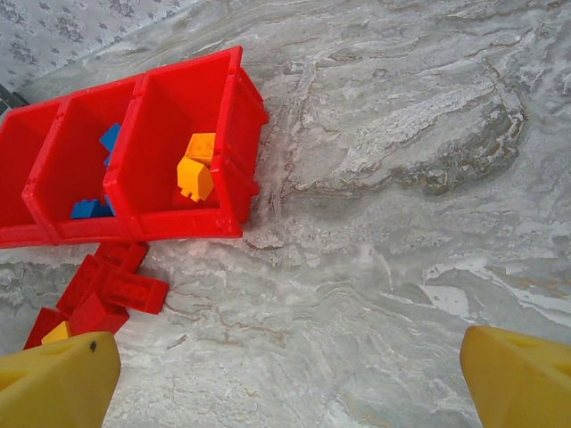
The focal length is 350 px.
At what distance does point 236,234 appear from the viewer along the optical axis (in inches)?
12.18

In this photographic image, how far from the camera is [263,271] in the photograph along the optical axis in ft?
1.049

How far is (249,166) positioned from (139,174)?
0.111 m

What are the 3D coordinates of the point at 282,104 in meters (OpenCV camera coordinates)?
(-0.005, -0.124, 0.394)

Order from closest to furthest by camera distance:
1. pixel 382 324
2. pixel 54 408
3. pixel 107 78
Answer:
pixel 54 408 → pixel 382 324 → pixel 107 78

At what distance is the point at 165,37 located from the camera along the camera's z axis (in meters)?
0.544

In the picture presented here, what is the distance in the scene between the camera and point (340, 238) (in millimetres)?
305

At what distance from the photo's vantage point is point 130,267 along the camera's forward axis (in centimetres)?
36.3

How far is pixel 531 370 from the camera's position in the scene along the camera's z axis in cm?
6.8

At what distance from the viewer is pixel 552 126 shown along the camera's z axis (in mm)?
275

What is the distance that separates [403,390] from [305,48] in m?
0.371

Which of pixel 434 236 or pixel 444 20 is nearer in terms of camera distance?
pixel 434 236

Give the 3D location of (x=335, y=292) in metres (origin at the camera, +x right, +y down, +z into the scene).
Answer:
(0.041, 0.065, 0.288)

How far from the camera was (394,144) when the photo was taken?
1.053ft

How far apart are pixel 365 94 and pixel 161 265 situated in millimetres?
277

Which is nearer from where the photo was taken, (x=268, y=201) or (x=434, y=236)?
(x=434, y=236)

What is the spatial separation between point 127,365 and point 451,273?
12.01 inches

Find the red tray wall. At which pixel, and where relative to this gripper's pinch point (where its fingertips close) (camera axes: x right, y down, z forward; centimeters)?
[161, 226], offset (-12.1, -2.4, 24.0)
